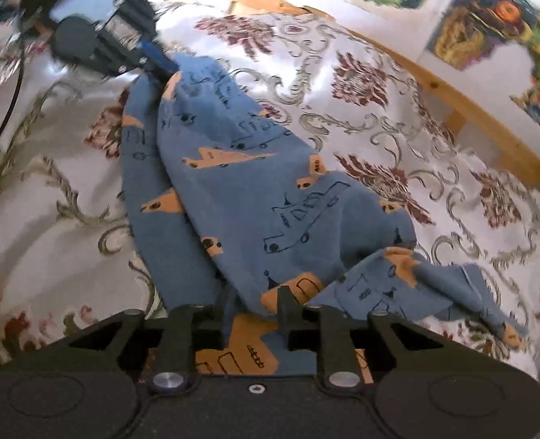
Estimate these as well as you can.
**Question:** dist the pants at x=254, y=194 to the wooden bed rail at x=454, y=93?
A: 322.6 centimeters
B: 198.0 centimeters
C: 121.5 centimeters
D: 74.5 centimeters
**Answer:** D

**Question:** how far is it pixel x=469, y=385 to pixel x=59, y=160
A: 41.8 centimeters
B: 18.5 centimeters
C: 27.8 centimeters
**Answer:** C

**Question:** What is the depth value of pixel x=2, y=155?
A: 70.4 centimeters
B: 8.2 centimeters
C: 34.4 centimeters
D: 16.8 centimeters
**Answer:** D

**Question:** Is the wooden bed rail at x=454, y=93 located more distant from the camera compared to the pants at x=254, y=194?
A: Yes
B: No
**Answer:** A

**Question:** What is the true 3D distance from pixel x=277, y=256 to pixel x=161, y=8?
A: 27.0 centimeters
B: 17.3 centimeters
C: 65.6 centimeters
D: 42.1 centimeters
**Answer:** D

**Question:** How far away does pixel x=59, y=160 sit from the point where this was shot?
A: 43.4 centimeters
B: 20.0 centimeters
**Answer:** B

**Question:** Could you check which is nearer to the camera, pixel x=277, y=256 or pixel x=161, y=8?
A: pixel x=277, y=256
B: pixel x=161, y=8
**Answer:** A

